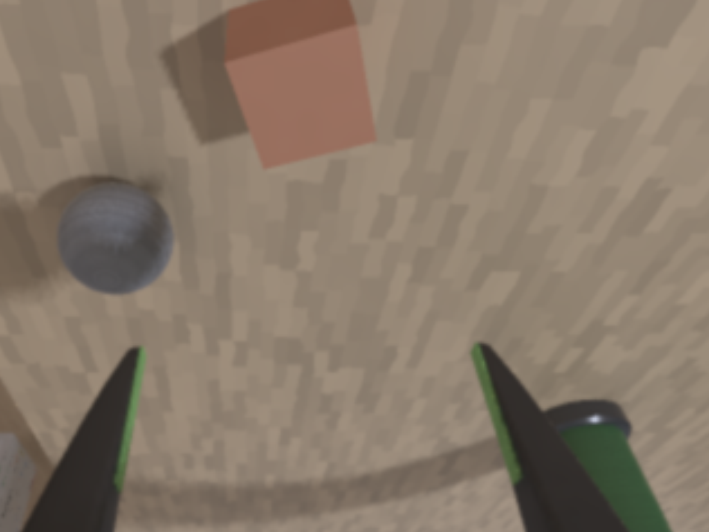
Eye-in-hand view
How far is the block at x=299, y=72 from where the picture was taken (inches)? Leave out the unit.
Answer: 7.6
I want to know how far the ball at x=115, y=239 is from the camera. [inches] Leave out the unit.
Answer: 9.2
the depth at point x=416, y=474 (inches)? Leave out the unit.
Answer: 23.0
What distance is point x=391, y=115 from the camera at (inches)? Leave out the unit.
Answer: 10.5
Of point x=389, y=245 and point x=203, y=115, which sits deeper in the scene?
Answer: point x=389, y=245
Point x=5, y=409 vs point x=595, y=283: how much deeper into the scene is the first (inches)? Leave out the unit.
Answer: 51.6
